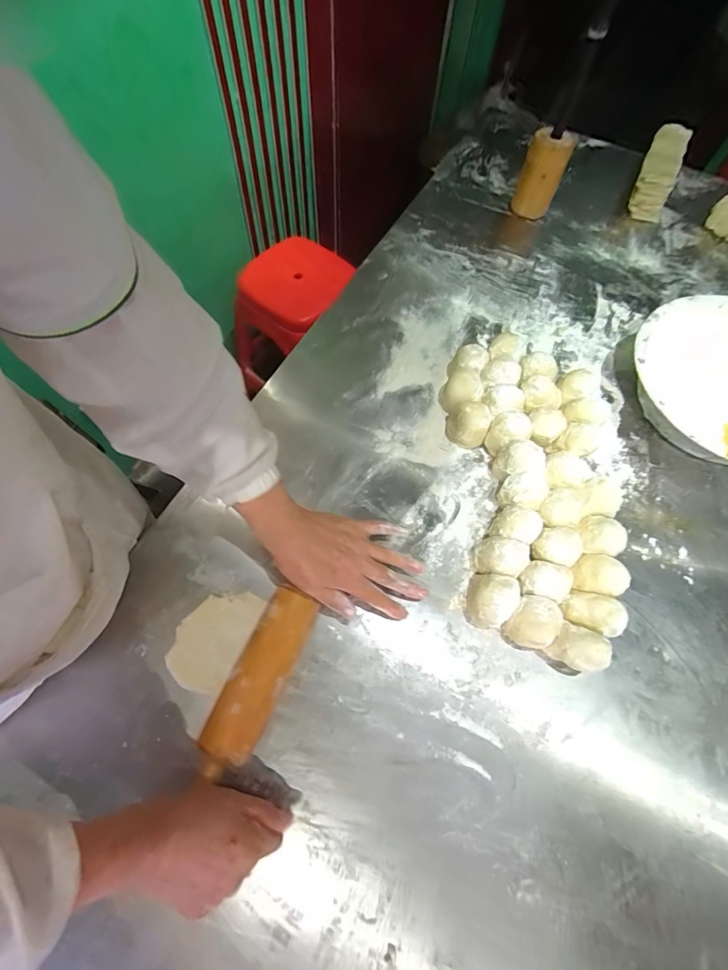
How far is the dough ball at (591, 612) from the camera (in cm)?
47.7
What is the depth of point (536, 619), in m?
0.441
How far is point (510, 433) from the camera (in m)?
0.546
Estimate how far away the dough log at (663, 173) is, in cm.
83.3
